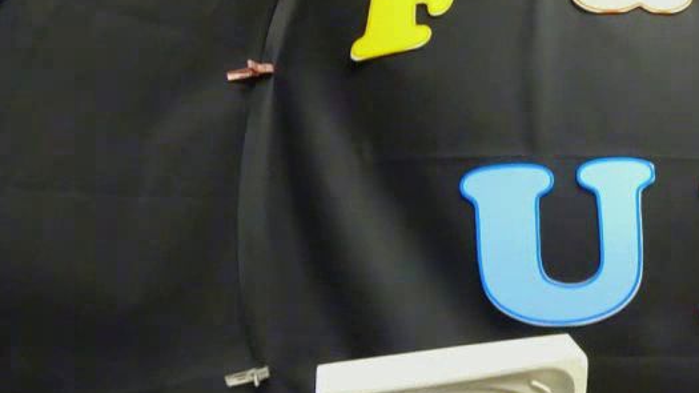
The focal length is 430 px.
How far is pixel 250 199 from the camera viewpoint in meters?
0.946

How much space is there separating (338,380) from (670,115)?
657mm

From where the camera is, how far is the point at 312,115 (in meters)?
0.915

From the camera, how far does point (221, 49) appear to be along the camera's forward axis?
3.083 ft

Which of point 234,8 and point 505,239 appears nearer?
point 505,239

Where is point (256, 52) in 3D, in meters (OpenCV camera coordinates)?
(-0.268, -0.400, 1.014)

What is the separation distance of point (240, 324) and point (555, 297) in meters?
0.656

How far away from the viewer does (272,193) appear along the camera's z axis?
0.940 meters

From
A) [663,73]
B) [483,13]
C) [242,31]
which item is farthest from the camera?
[242,31]

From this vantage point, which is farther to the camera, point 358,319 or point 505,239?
point 358,319

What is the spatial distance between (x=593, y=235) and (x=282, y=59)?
0.831 meters

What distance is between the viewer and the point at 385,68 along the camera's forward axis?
0.840m

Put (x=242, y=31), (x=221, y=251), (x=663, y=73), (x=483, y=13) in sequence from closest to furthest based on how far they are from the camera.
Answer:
(x=663, y=73) → (x=483, y=13) → (x=221, y=251) → (x=242, y=31)

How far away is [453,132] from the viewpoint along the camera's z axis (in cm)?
74.3

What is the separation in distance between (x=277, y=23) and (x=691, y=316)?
1.166 m

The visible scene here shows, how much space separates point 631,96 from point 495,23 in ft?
1.012

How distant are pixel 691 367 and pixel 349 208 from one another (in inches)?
27.54

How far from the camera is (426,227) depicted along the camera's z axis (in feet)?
2.451

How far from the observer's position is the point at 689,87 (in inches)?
20.71

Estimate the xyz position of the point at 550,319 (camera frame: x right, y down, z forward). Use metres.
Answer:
(0.319, 0.228, 0.606)

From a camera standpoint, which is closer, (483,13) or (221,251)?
(483,13)

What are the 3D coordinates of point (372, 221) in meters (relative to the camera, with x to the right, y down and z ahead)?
(0.043, 0.053, 0.804)

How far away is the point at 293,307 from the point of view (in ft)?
2.886
